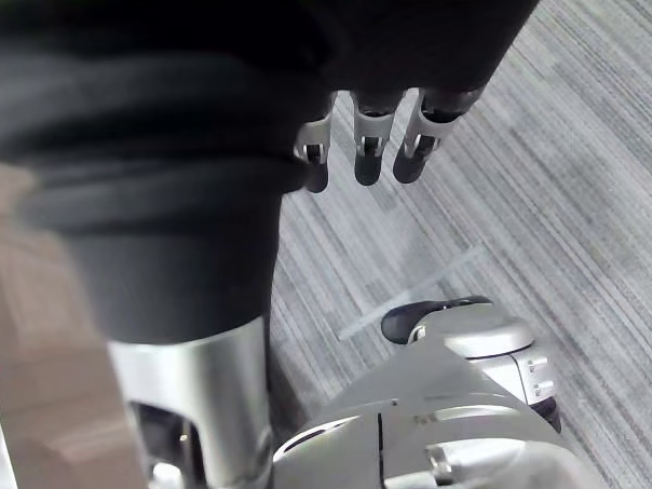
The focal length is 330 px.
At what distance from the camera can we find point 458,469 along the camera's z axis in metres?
0.105

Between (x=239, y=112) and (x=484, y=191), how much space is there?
610 mm

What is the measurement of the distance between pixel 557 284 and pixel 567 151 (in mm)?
230

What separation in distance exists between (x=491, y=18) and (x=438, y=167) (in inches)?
22.72

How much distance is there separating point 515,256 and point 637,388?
25.5cm

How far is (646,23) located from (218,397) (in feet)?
2.966

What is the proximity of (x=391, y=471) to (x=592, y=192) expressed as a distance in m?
0.625

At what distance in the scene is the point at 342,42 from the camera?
66 millimetres

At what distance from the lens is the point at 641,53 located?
0.579 metres

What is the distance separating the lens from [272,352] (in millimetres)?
607

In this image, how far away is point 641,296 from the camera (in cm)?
49.5

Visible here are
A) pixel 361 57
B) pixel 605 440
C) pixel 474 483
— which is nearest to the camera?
pixel 361 57

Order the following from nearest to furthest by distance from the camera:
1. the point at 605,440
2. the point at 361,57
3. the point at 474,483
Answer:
the point at 361,57, the point at 474,483, the point at 605,440

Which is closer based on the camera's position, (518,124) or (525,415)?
(525,415)

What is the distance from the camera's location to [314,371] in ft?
1.901

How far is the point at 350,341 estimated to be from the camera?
0.577m

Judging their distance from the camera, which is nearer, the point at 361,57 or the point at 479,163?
the point at 361,57

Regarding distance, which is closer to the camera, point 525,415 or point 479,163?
point 525,415

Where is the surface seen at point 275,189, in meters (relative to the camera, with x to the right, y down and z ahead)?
(-0.010, -0.011, 0.063)

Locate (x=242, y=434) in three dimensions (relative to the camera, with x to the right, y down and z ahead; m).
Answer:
(-0.017, 0.039, 0.065)

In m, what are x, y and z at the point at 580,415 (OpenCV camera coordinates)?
(0.384, 0.258, 0.478)

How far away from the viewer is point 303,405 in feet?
1.867

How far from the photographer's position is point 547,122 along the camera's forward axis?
23.19 inches
